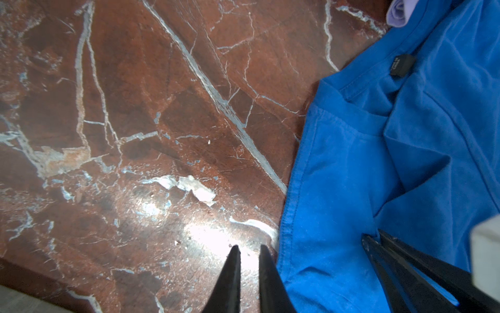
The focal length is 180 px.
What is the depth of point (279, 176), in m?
0.148
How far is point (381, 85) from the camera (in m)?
0.142
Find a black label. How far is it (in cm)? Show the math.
Location: (401, 64)
Endpoints: (393, 62), (410, 70)
Apparent span = √((410 − 393)² + (70 − 62)²) = 19 px
Actual span ≈ 1.5 cm
Distance from the camera = focal length × actual span / apparent span = 180 × 1.5 / 19 = 14.2 cm
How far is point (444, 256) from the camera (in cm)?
15.1
